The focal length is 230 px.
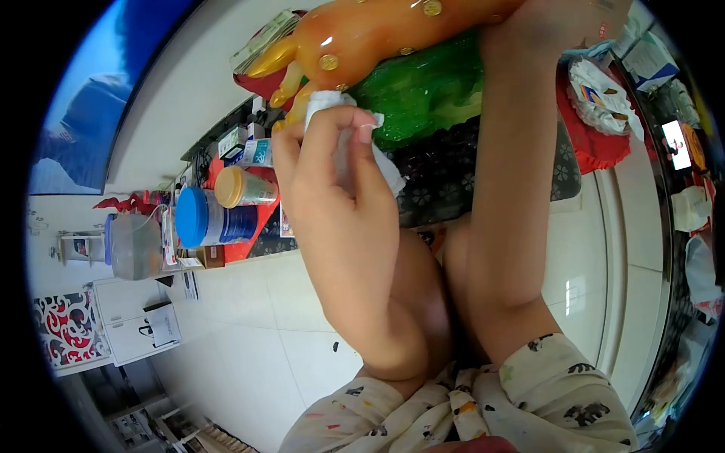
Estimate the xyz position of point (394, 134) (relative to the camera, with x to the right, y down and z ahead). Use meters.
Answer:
(0.011, -0.073, 0.157)

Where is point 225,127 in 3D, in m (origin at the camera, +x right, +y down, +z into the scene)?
(-0.468, -0.333, 0.535)

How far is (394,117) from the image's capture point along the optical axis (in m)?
0.151

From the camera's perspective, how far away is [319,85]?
13.1 centimetres

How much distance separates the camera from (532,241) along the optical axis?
0.169 metres

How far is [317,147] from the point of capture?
0.115 metres

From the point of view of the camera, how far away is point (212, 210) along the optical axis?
0.373 metres

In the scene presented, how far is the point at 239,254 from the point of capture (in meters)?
0.545

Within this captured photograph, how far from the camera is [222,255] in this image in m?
0.543

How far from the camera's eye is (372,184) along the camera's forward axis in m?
0.133

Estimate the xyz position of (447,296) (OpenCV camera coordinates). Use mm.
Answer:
(107, 95, 347)

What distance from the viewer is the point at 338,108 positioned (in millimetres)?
120
